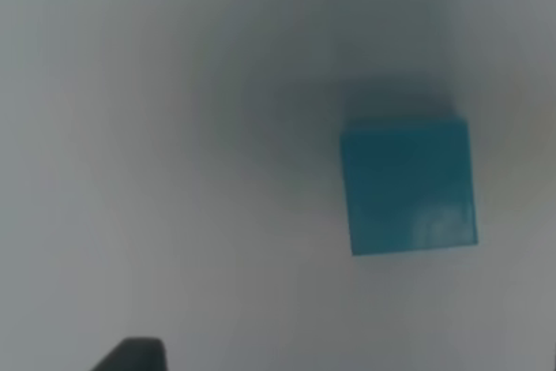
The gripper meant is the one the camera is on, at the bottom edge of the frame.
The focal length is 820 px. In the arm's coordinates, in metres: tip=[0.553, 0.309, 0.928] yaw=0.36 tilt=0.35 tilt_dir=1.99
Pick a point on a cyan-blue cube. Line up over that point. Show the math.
Cyan-blue cube: pixel (408, 168)
Where the gripper would land: (366, 244)
Error right in the image: about 0.012 m
Error up in the image: about 0.023 m
Image right, in the arm's axes = (cos(yaw), sin(yaw)) = (cos(0.36), sin(0.36)) = (0.936, 0.352)
Image up, in the arm's axes = (-sin(yaw), cos(yaw)) = (-0.352, 0.936)
Move = error right * image right + error up * image up = 0.012 * (0.936, 0.352) + 0.023 * (-0.352, 0.936) = (0.003, 0.026) m
Target = tip + move = (0.553, 0.309) + (0.003, 0.026) = (0.556, 0.335) m
Distance to move = sqrt(0.003^2 + 0.026^2) = 0.026 m
Already lined up (within 0.02 m)? 0.026 >= 0.02, so no
